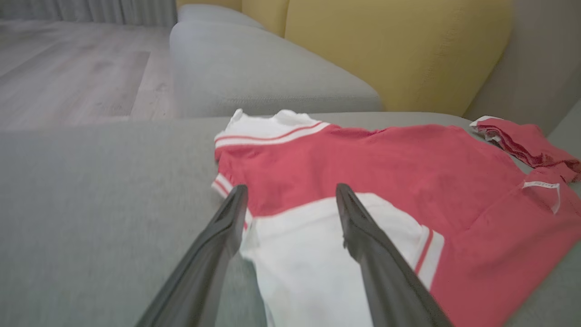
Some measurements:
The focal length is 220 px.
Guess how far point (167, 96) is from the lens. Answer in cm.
118.2
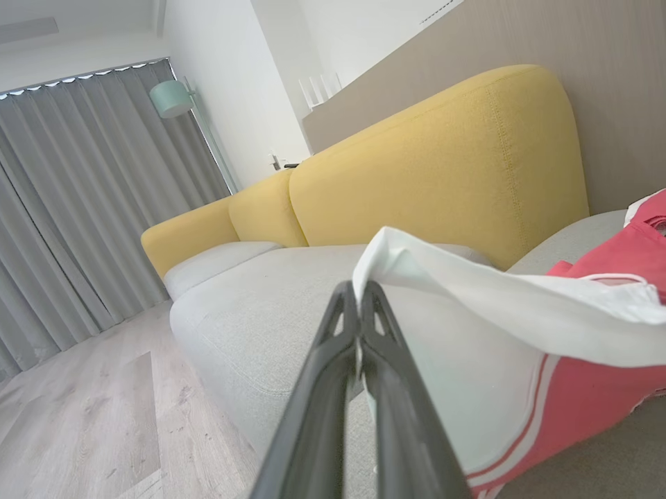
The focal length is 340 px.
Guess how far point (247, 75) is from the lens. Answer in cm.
208.8
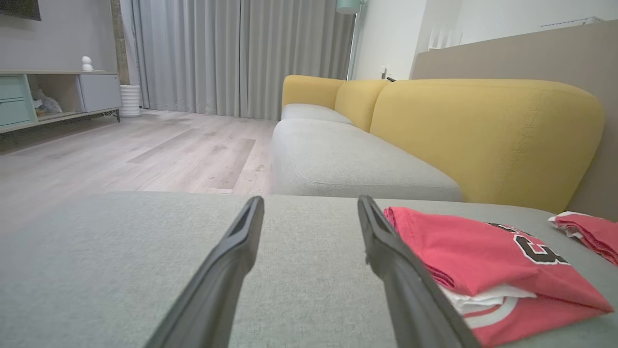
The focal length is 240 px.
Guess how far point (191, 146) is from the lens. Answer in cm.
190.5
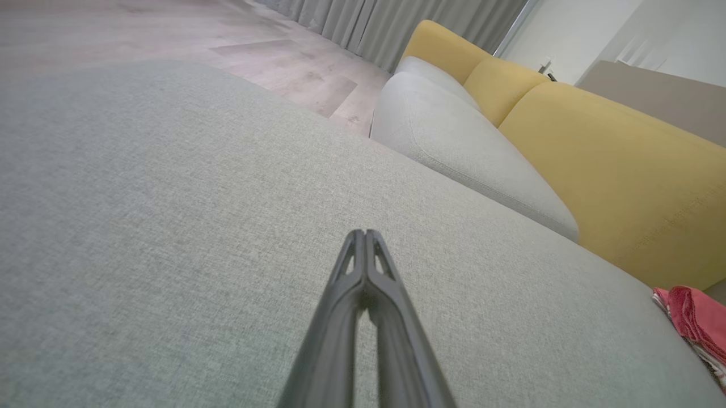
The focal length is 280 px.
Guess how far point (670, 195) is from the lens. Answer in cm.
60.8
